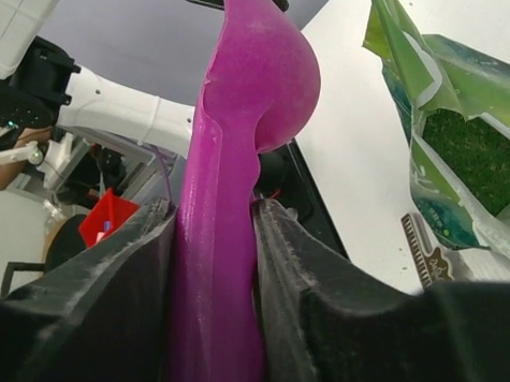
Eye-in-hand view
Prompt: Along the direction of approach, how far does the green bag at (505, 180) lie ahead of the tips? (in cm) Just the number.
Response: 14.3

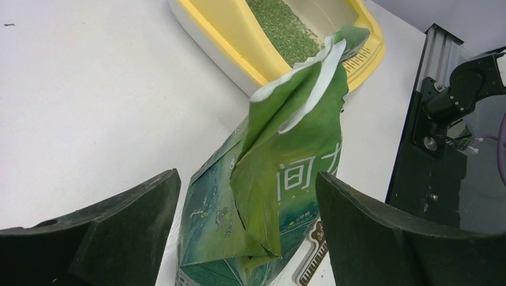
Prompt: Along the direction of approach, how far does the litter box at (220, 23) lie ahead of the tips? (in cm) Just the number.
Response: 26.6

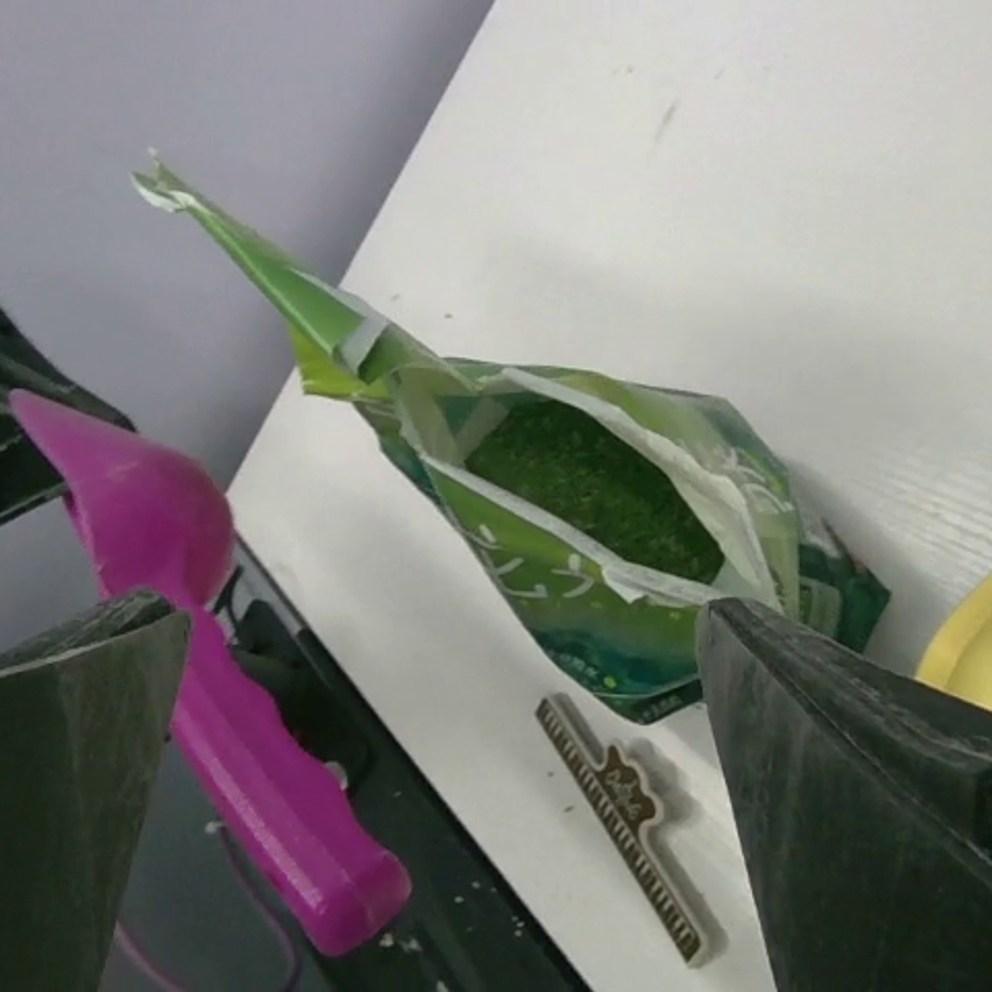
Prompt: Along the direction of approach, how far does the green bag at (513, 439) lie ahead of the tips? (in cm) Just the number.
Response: 12.4

